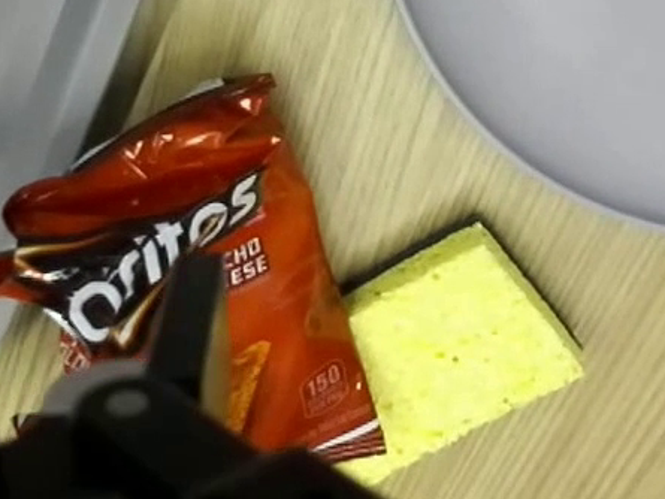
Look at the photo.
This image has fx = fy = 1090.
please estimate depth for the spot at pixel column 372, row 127 Approx. 346 millimetres
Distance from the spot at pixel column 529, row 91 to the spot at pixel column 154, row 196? Approx. 118 millimetres
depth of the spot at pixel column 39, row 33 Approx. 321 millimetres
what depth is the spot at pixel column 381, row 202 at Approx. 363 millimetres
